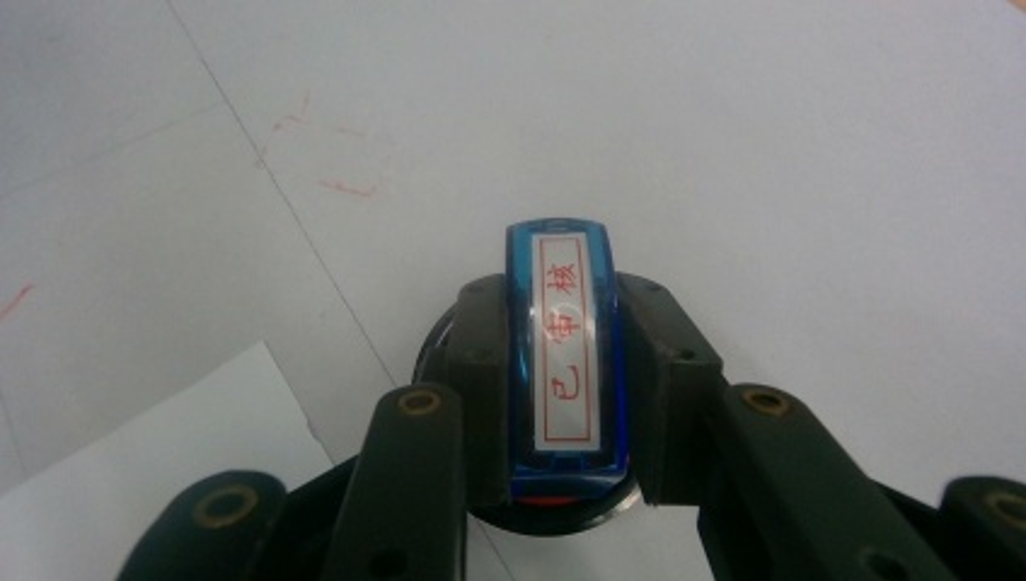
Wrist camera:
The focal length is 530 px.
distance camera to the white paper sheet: 13.4 centimeters
